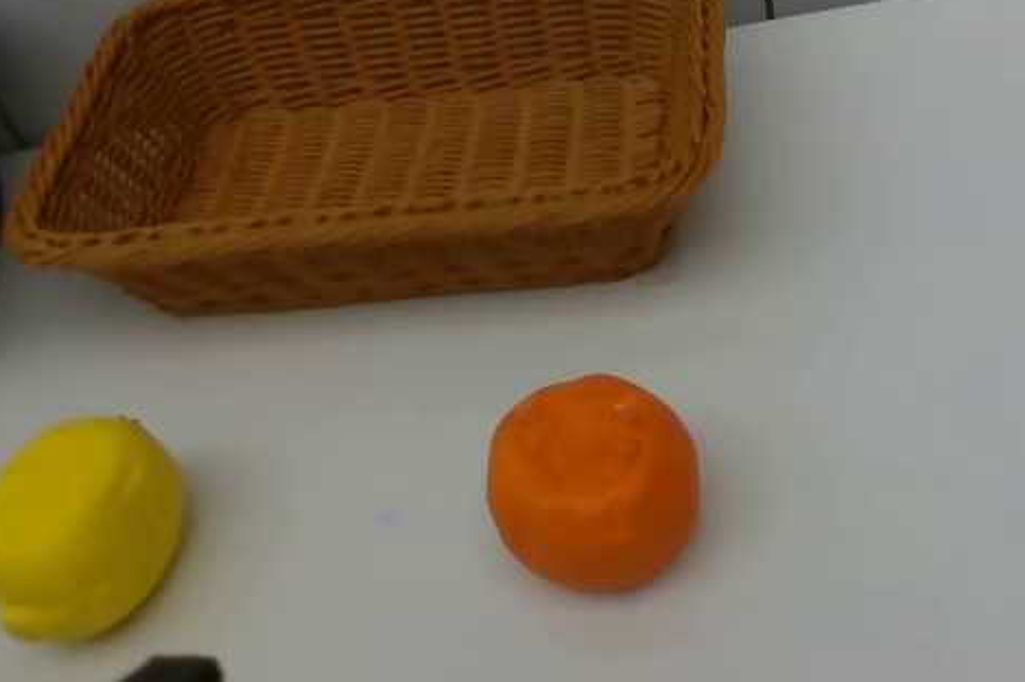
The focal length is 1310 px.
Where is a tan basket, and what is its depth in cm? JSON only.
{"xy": [495, 123], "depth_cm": 64.3}
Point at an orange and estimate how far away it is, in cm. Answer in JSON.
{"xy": [593, 457], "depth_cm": 42.1}
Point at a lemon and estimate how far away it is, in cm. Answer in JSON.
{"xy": [77, 523], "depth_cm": 43.8}
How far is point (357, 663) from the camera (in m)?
0.44
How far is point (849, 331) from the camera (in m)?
0.51
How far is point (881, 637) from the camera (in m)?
0.42
